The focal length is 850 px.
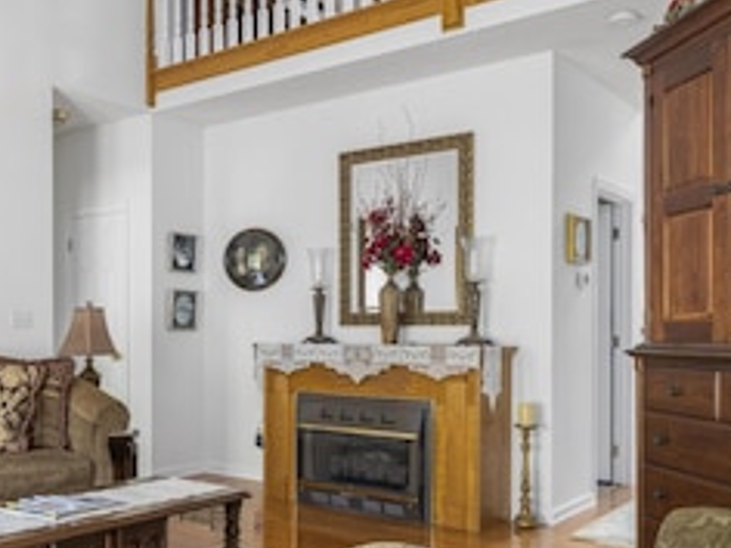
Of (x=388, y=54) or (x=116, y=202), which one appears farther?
(x=116, y=202)

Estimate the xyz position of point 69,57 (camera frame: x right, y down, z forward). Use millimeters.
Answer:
(-1827, -1335, 5078)

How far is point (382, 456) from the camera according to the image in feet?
15.7

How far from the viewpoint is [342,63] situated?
488 centimetres

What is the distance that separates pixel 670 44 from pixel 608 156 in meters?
2.59

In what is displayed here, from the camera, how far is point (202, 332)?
588 centimetres

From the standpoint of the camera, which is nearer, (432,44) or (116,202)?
(432,44)

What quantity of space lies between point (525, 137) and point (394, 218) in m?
0.81

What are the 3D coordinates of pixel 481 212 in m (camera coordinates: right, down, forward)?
(0.57, -0.32, 5.04)

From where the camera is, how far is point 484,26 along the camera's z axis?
4.45m

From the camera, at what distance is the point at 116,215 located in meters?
5.73

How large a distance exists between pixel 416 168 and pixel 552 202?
2.63ft

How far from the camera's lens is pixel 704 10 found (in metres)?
2.97

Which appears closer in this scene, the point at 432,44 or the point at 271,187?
the point at 432,44

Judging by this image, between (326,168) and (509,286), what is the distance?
1.39m

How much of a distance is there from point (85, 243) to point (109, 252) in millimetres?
283

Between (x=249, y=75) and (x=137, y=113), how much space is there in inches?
34.9

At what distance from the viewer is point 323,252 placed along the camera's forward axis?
209 inches

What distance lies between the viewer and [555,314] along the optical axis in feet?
16.0

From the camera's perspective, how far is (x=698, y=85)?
3.07m

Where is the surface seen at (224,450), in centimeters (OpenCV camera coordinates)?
(-101, 124, 586)
